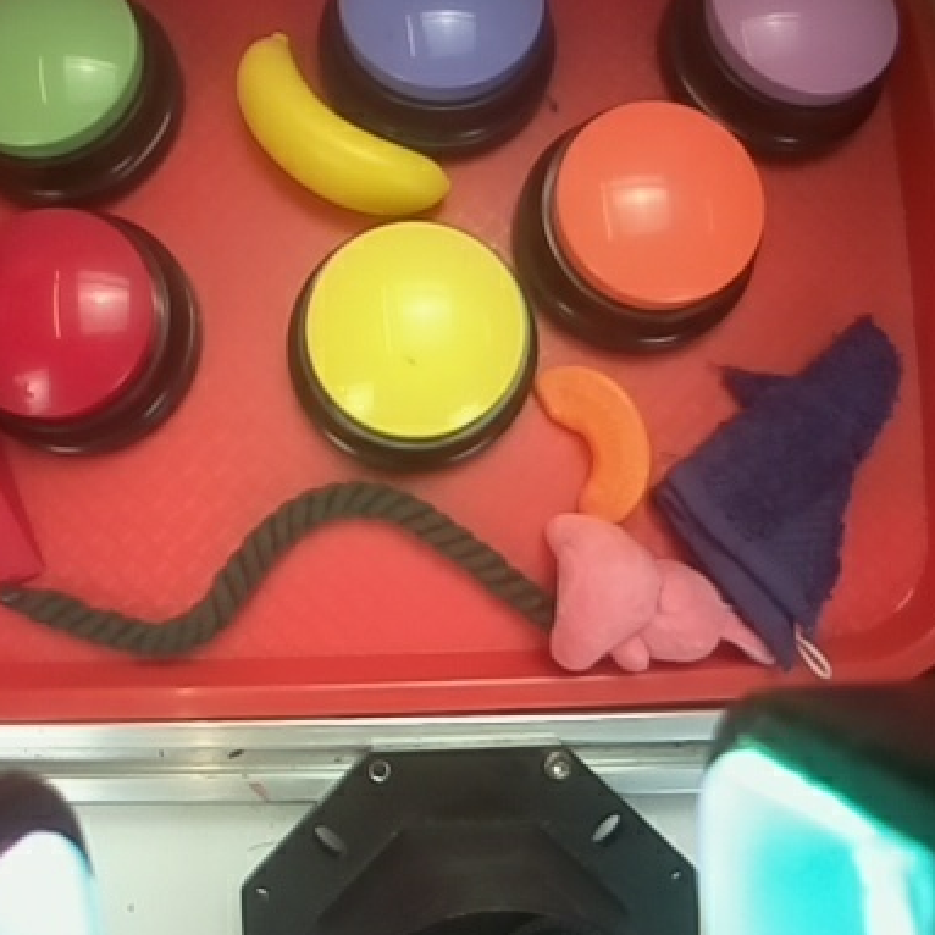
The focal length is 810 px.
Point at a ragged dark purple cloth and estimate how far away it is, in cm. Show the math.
Location: (784, 487)
Edge pixels: (694, 450), (847, 500)
Apparent size = √((847 − 694)² + (500 − 450)²) = 161 px
Real size ≈ 5.3 cm
Depth = focal length × real size ÷ apparent size = 810 × 5.3 ÷ 161 = 26.7 cm
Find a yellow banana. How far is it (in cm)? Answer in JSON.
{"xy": [333, 133], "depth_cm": 27.9}
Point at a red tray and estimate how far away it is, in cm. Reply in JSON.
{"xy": [396, 645], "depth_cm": 29.1}
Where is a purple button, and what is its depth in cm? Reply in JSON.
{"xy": [443, 15], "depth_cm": 26.6}
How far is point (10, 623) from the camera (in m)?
0.291
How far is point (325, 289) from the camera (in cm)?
26.2
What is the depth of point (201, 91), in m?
0.297
